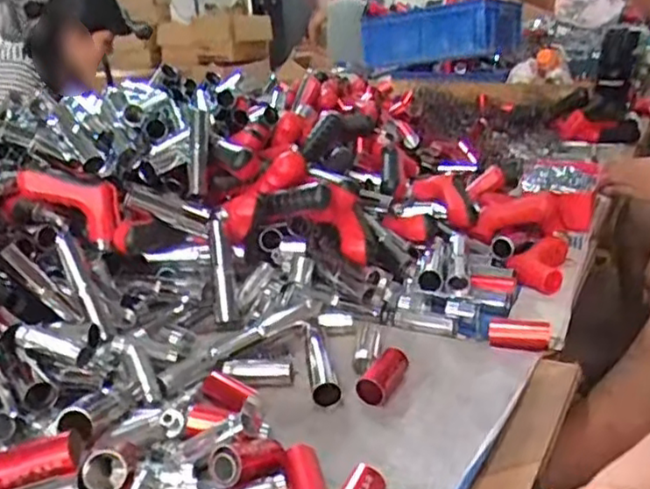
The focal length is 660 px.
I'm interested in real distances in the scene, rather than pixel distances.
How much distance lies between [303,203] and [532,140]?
0.83 metres

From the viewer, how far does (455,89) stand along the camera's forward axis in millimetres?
1695

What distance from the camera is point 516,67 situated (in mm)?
1673

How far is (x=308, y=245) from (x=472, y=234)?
0.24m

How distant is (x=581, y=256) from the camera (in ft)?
3.02

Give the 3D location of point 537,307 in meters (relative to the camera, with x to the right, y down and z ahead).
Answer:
(0.241, 0.071, 0.751)

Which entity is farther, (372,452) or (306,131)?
(306,131)

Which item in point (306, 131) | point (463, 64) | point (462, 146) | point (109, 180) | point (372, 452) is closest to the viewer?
point (372, 452)

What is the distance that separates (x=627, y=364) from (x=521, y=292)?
16.7cm

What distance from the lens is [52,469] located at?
47.2 centimetres

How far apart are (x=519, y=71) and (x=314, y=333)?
115.0 cm

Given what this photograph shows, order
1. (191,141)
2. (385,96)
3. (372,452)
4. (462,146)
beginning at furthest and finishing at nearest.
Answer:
(385,96) → (462,146) → (191,141) → (372,452)

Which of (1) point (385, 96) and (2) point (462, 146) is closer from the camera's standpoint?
(2) point (462, 146)

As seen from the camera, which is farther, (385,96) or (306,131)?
(385,96)

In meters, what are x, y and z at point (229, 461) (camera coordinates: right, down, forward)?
(-0.072, 0.165, 0.503)

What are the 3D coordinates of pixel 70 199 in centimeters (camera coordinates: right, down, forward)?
(-29.8, -5.3, 77.1)

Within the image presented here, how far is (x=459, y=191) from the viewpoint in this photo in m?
0.94

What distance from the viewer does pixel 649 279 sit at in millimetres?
1073

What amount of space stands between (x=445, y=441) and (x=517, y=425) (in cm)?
7.5

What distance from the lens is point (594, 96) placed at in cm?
146.0

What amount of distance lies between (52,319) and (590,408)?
25.55 inches

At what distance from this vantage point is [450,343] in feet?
2.37

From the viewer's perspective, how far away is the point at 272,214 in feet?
2.65
